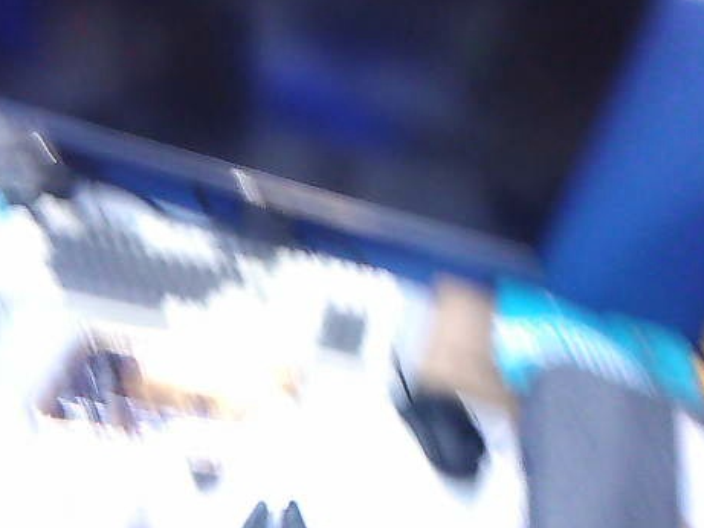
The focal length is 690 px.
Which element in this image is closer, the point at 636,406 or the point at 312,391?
the point at 636,406

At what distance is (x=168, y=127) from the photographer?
699mm

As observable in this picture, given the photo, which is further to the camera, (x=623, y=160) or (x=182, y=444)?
(x=623, y=160)

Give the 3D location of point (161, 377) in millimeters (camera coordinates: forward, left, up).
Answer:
(689, 189, -112)

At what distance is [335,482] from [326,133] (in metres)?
0.329

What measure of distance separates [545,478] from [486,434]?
0.141m

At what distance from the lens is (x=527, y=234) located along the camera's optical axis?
2.227 ft

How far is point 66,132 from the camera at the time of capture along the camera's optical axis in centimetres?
73.6

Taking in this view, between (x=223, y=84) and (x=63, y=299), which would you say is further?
(x=63, y=299)

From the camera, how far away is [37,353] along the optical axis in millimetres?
714

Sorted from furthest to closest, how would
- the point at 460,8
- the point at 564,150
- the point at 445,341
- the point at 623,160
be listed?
the point at 445,341 > the point at 623,160 > the point at 564,150 > the point at 460,8

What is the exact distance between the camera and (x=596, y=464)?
23.57 inches

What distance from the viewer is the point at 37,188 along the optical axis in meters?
0.836

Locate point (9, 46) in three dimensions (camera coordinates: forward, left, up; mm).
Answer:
(687, 344, 219)

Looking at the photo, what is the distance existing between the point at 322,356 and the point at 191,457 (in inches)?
6.80

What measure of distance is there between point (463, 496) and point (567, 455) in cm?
11.7

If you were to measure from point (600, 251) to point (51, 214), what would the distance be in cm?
64.1

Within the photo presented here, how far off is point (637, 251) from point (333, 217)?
33.9 cm

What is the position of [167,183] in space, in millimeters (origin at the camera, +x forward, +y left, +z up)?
(897, 241, 105)

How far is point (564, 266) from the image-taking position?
2.661 ft

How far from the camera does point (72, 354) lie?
2.260 ft

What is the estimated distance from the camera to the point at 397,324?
84.1 cm

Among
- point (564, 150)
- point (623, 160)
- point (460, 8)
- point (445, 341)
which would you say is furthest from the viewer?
point (445, 341)
